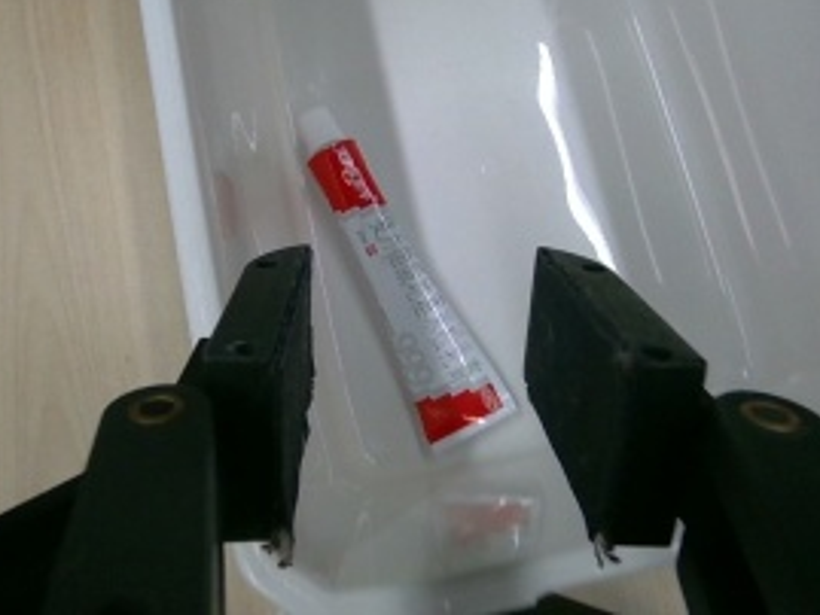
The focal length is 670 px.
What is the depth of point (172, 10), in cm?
13.1
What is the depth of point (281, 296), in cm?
8.7
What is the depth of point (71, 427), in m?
0.258
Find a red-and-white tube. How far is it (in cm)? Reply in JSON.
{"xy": [461, 397], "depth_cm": 24.2}
